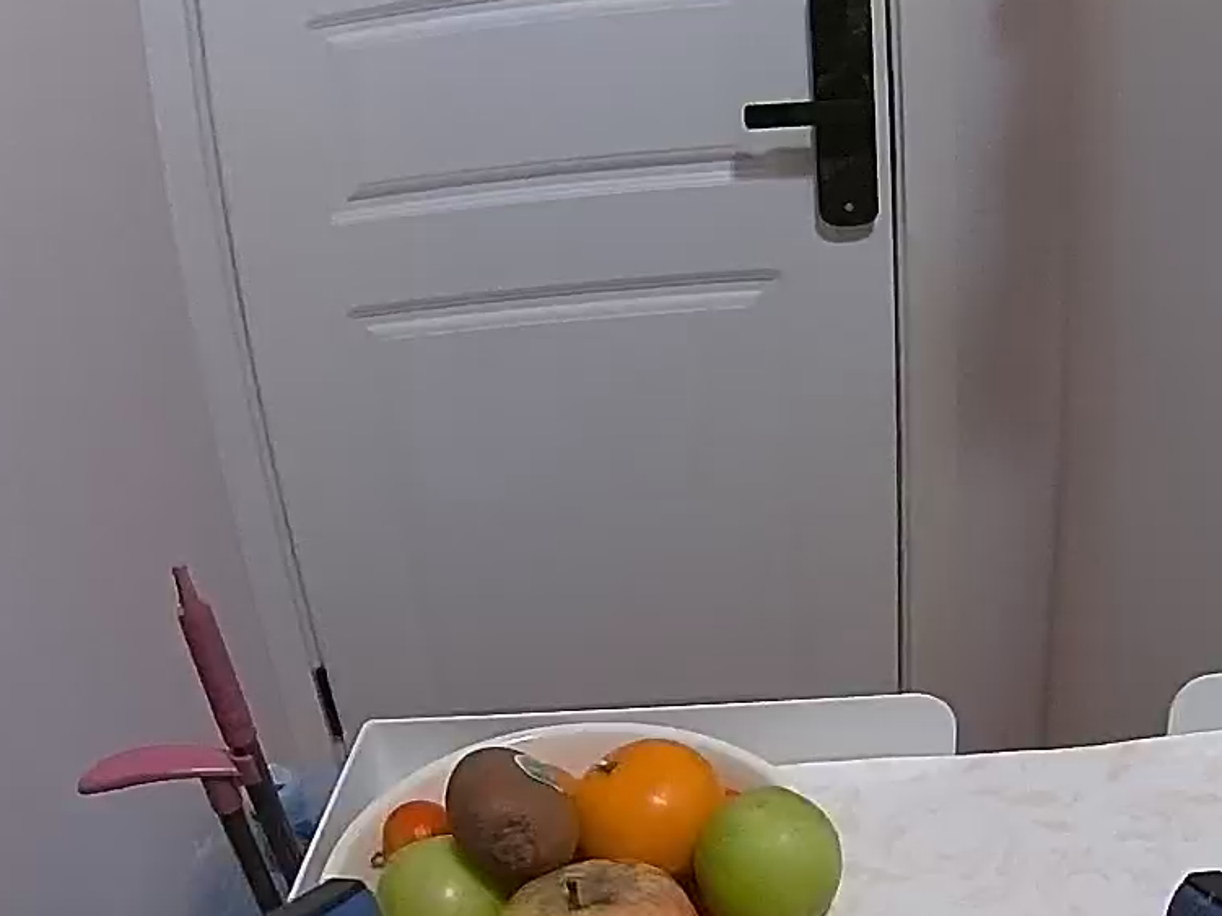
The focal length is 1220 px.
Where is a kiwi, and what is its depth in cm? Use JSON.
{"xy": [514, 824], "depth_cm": 40.9}
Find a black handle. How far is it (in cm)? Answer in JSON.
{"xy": [840, 111], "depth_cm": 122.7}
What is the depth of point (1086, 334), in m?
1.269
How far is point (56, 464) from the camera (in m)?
1.007
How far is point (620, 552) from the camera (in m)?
1.484
